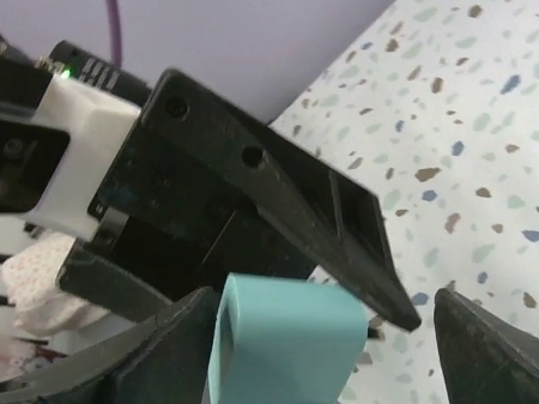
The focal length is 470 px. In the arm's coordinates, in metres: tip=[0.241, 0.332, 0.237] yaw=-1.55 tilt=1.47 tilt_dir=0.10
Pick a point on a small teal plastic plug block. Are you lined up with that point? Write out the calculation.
Small teal plastic plug block: at (290, 337)
Spot straight below the gripper: (323, 299)
Offset right in the image ~ -0.004 m
Offset up in the image ~ -0.015 m
Image right, in the arm's axes = (cos(yaw), sin(yaw)) = (cos(-1.55), sin(-1.55)) = (0.021, -1.000)
Image up, in the arm's axes = (-sin(yaw), cos(yaw)) = (1.000, 0.021)
Move = offset right * image right + offset up * image up = -0.004 * (0.021, -1.000) + (-0.015) * (1.000, 0.021) = (-0.015, 0.004) m
New position = tip + move = (0.241, 0.332) + (-0.015, 0.004) = (0.226, 0.336) m
Length of the move = sqrt((-0.015)**2 + 0.004**2) = 0.016 m
Lined up (within 0.02 m)? 0.016 < 0.02, so yes
